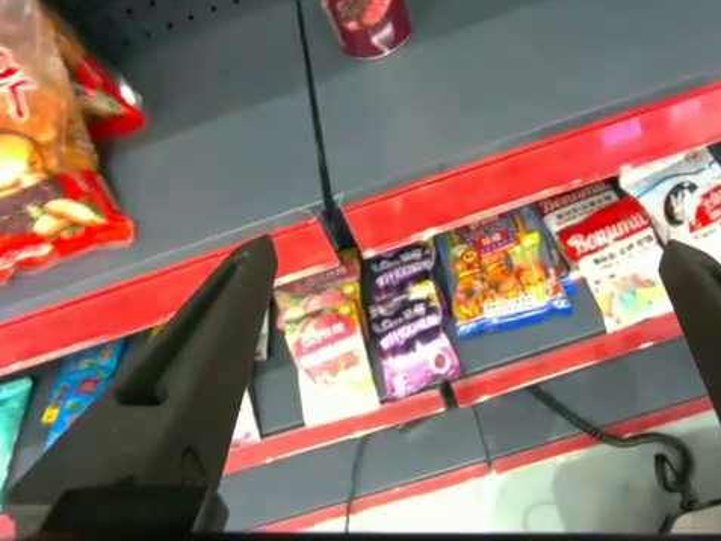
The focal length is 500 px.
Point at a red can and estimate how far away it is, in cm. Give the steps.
Pixel: (369, 18)
Opposite edges: (333, 27), (410, 27)
Size in the image = 410 - 333 = 77 px
Real size ~ 6.4 cm
Depth = focal length * real size / size in the image = 500 * 6.4 / 77 = 41.6 cm
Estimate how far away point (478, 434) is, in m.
1.043
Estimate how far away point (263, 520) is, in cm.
105.1
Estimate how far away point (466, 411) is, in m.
1.066
